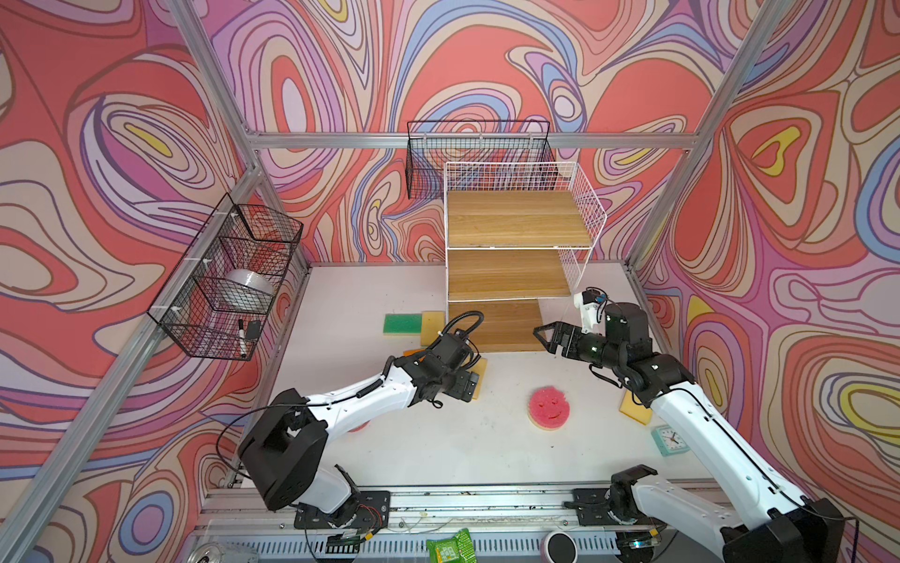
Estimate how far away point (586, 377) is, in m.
0.954
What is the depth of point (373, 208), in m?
1.111
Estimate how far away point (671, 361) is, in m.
0.555
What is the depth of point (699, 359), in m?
0.947
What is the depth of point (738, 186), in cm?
81.8
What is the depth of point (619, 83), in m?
0.854
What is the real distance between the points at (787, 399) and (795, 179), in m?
0.437
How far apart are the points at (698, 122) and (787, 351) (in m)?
0.615
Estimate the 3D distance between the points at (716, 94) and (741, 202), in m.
0.288
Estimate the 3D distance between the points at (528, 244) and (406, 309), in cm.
52.4
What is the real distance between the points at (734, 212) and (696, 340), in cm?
35.2
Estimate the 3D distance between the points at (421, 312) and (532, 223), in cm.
49.1
